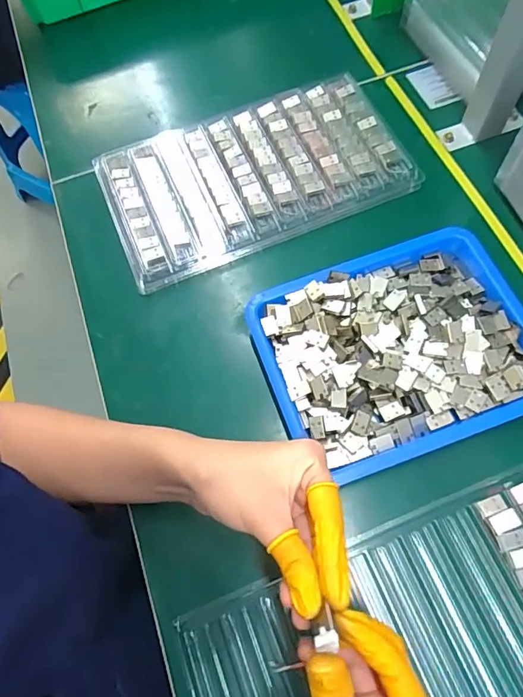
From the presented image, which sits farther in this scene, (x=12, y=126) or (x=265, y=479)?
(x=12, y=126)

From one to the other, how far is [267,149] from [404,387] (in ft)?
0.921

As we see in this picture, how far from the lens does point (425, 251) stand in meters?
0.421

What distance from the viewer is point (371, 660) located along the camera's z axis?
230mm

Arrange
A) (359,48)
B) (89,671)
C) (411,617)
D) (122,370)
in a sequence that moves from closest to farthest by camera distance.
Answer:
(89,671), (411,617), (122,370), (359,48)

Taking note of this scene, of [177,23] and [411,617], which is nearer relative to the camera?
[411,617]

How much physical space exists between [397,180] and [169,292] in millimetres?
250

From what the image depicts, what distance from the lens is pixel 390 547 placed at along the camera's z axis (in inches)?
13.56

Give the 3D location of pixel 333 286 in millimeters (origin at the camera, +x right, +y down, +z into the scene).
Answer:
(61, -53, 402)

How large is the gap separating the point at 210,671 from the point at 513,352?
32.9cm

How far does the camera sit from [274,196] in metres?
0.458

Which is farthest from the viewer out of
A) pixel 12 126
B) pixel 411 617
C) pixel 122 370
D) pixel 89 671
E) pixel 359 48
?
pixel 12 126

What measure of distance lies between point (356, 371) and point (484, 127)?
1.004 ft

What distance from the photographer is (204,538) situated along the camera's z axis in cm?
35.8

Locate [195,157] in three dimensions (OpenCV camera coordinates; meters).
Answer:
(-0.068, -0.197, 0.482)

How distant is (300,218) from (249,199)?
0.174 feet

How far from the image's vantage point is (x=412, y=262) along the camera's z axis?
422 mm

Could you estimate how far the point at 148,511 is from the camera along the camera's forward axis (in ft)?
1.193

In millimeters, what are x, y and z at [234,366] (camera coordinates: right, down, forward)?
(-24, 16, 424)

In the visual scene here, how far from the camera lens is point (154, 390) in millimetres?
419

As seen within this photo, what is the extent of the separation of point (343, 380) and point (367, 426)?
0.133ft

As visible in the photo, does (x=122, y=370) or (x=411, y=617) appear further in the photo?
(x=122, y=370)

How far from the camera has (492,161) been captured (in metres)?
0.467
